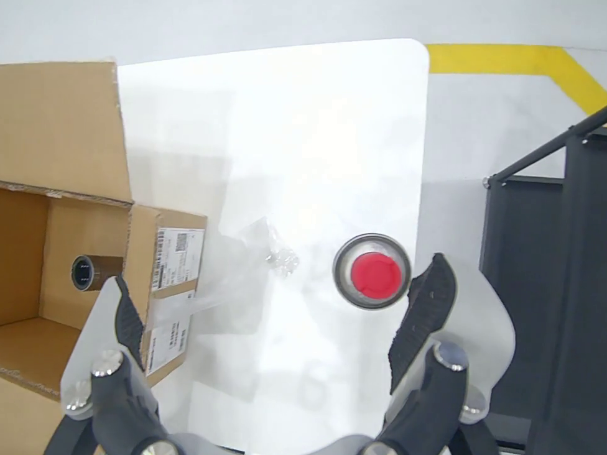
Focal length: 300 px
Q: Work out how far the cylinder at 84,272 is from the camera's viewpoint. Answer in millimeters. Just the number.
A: 406
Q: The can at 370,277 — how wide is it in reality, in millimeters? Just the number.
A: 60
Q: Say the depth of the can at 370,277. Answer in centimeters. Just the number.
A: 20.7
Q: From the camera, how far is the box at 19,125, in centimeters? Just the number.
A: 27.5
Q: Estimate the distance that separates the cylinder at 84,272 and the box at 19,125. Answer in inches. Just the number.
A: 7.8
